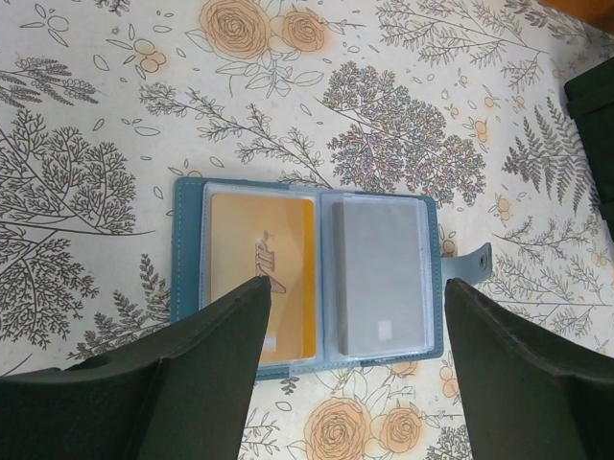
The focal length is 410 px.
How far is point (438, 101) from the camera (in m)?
0.291
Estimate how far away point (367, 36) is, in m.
0.272
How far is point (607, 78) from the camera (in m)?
0.313
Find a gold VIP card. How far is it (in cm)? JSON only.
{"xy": [262, 225], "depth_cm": 21.5}
